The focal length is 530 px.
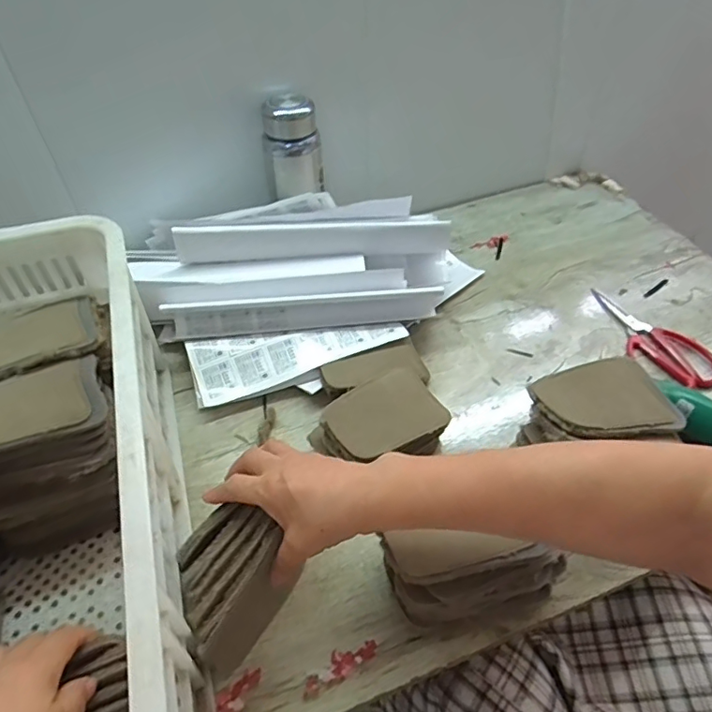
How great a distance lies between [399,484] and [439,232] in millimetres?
394

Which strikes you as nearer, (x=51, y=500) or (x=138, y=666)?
(x=138, y=666)

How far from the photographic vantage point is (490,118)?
0.864m

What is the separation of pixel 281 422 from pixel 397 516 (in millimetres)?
266

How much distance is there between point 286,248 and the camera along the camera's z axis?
2.237 ft

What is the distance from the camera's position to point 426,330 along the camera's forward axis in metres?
0.709

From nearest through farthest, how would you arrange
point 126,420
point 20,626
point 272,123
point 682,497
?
point 682,497
point 126,420
point 20,626
point 272,123

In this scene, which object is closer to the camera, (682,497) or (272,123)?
(682,497)

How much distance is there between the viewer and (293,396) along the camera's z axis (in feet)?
2.059

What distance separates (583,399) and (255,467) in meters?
0.306

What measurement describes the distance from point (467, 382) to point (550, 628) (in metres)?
0.273

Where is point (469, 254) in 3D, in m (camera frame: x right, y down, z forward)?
(0.175, -0.156, 0.819)

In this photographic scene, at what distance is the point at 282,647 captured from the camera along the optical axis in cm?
44.8

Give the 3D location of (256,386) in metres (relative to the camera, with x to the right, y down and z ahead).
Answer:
(-0.116, 0.035, 0.621)

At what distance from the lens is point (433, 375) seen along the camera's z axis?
2.148 feet

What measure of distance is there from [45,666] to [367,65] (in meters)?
0.750

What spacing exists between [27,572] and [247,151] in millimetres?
628

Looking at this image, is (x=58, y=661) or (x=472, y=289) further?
(x=472, y=289)

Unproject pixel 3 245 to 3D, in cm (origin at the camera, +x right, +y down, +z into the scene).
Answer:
(-35.0, -10.9, 52.9)

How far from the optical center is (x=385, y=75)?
2.479ft

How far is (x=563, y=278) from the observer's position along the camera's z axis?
2.565 ft

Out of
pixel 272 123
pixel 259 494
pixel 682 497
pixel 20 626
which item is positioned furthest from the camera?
pixel 272 123

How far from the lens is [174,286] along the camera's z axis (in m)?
0.650
